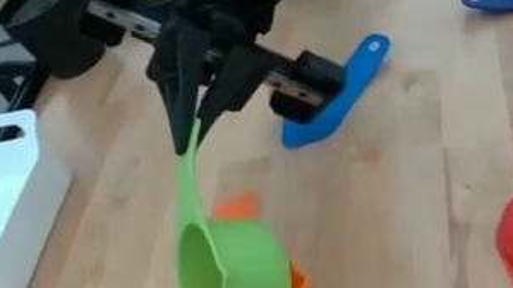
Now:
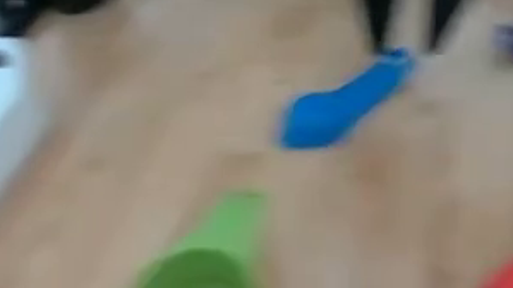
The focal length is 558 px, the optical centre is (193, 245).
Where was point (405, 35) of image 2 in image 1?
[376, 21]
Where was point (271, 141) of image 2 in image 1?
[274, 144]
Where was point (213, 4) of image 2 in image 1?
hidden
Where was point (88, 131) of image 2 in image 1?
[107, 175]
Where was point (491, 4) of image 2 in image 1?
out of view
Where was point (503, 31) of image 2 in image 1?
out of view
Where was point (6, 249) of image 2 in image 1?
out of view
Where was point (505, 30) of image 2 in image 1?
out of view
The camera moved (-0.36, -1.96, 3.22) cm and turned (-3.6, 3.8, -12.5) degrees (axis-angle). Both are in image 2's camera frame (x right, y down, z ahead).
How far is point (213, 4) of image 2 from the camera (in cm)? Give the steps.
Same point in image 1: hidden, so can't triangulate
Estimated depth ≈ 61.9 cm
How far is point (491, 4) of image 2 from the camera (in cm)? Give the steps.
Same point in image 1: out of view, so can't triangulate
Estimated depth ≈ 51.4 cm
